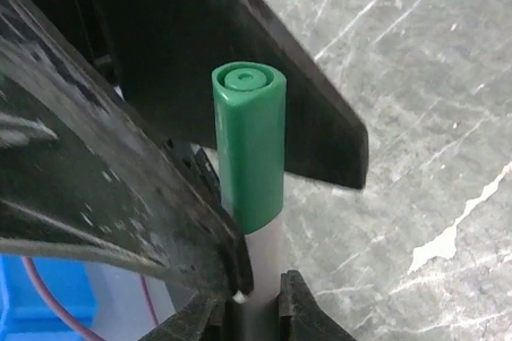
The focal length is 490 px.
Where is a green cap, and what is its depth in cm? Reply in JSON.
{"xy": [246, 82], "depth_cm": 7.9}
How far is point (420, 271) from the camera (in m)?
0.300
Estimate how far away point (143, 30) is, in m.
0.115
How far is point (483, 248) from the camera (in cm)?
27.3
